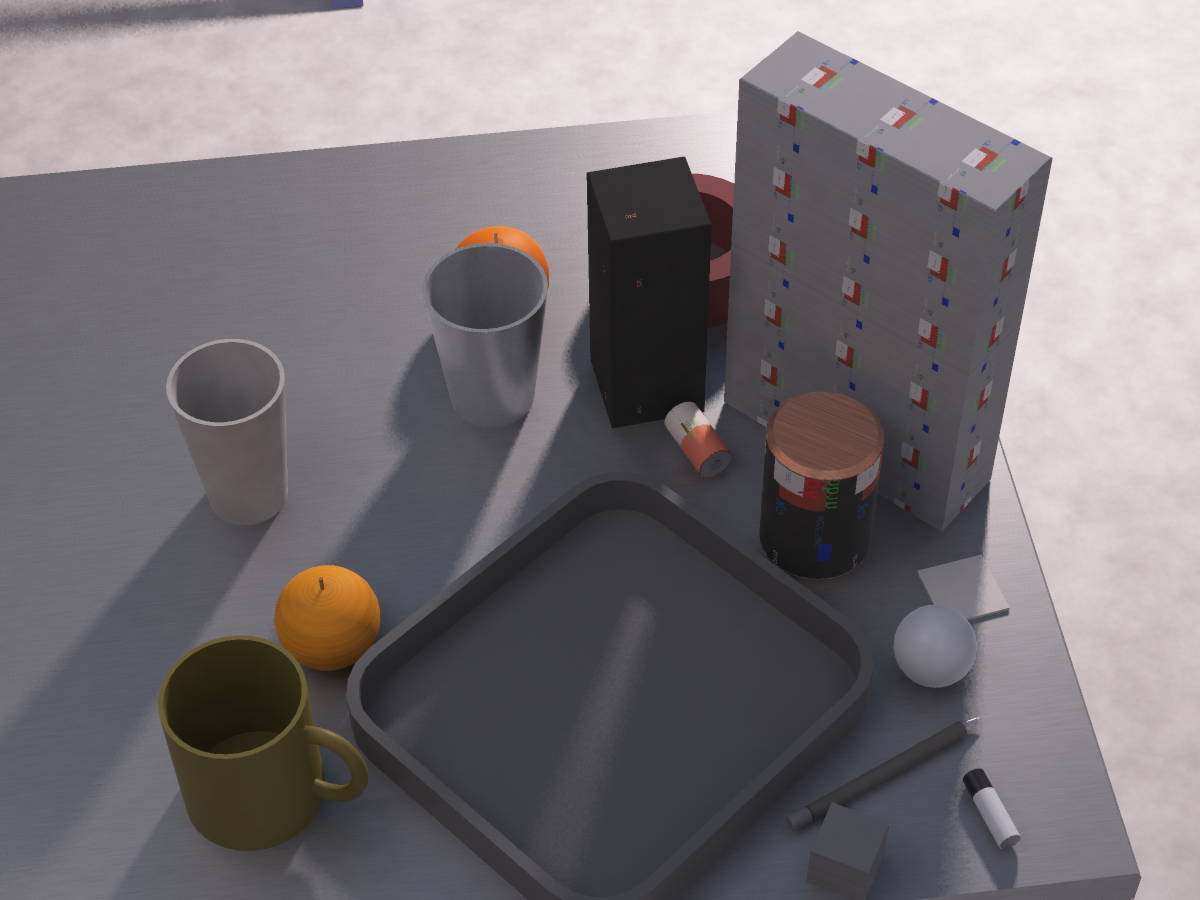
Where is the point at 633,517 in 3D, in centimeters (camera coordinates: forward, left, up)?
(148.7, -2.3, -4.5)

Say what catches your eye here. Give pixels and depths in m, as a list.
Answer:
- cup [241, 447]: 1.419 m
- can [820, 484]: 1.377 m

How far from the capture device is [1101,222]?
2833 mm

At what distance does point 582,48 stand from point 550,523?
1727 millimetres

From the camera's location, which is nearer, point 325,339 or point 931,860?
point 931,860

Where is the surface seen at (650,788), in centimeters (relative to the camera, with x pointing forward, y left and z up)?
(134.9, -3.1, -20.6)

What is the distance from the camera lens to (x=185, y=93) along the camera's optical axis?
3017mm

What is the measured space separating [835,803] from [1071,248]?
1.606 metres

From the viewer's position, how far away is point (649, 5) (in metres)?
3.131

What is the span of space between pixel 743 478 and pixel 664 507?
7.4cm

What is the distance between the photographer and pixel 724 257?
158.4 centimetres

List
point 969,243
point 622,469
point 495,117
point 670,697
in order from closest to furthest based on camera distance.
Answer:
point 969,243, point 670,697, point 622,469, point 495,117

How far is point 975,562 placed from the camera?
1.461 meters

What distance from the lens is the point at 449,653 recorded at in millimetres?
1416

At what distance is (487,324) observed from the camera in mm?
1553

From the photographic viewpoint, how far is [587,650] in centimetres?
141.7

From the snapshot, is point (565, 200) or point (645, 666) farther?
point (565, 200)

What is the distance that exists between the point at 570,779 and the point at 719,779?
9.1 centimetres
